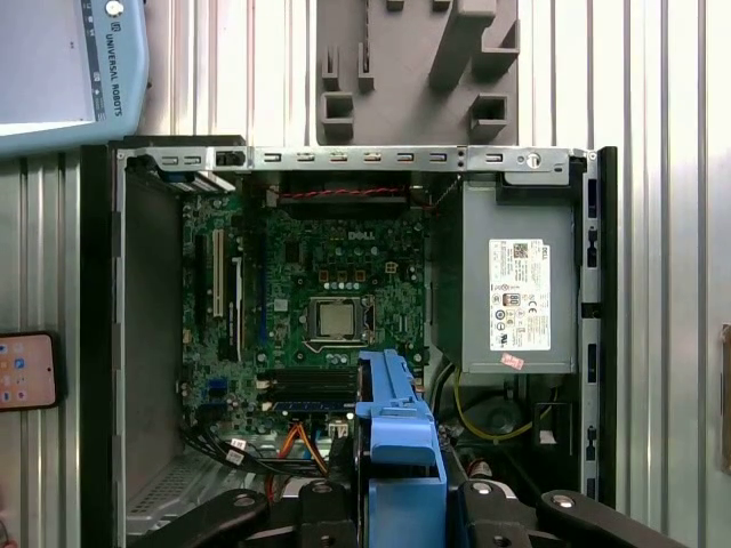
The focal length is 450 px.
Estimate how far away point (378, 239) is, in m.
0.45
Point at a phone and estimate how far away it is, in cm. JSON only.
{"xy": [25, 370], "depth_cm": 45.6}
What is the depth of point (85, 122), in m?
0.43
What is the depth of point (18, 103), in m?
0.44
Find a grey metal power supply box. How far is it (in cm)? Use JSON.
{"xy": [514, 287], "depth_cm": 31.4}
